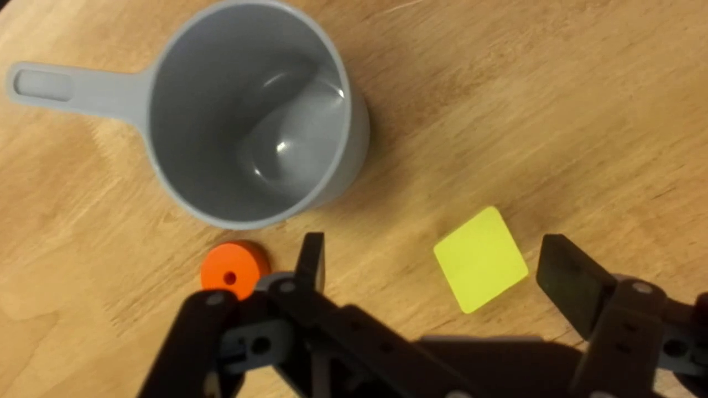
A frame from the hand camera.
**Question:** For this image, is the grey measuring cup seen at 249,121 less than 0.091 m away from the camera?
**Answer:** no

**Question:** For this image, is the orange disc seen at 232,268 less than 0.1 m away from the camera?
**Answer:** no

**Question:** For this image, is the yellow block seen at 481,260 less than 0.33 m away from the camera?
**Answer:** yes

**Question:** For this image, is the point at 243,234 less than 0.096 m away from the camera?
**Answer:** no

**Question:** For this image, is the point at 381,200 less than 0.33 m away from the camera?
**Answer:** yes

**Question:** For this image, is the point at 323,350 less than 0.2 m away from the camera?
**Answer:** yes

